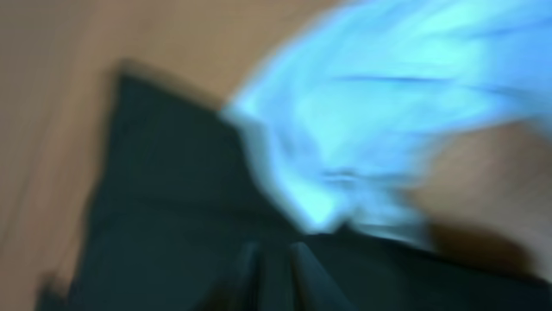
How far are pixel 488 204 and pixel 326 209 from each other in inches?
4.16

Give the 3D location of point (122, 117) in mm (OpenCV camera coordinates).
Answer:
(-185, -46, 341)

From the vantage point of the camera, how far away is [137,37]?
0.317 metres

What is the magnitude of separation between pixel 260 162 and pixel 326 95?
8.9 centimetres

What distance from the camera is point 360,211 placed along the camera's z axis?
8.39 inches

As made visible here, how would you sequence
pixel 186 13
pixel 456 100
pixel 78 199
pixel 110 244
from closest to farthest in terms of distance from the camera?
pixel 456 100 → pixel 186 13 → pixel 110 244 → pixel 78 199

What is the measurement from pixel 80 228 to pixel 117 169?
0.135m

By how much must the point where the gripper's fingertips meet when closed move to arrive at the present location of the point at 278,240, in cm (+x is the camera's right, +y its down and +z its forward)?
(0.4, 4.1, 15.1)

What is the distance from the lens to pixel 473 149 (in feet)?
0.571

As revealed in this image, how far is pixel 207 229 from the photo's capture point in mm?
288

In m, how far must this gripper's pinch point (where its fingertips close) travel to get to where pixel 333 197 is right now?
0.133

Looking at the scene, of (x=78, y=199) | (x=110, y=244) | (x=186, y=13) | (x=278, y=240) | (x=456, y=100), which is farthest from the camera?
(x=78, y=199)

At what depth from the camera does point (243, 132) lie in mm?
258

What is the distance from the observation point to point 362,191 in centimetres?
20.9

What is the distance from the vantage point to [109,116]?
354 millimetres

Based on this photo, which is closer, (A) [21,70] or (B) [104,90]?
(B) [104,90]

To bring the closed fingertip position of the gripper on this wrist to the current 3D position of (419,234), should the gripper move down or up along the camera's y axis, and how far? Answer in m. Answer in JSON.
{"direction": "down", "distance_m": 0.021}

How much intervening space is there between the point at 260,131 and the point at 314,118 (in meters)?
0.059

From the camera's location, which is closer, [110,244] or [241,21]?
[241,21]

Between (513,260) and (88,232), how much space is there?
0.471 metres

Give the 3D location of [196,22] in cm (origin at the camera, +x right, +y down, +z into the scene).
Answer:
(-7.6, -13.0, 27.4)

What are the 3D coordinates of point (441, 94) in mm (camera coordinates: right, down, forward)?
(100, -35, 165)

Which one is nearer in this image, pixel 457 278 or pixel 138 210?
pixel 457 278

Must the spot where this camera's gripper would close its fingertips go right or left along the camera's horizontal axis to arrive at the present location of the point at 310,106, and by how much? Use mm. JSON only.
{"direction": "right", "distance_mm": 27}

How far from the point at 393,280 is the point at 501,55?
0.519 ft

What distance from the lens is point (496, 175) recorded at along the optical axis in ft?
0.557

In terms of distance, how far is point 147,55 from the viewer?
31.2 centimetres
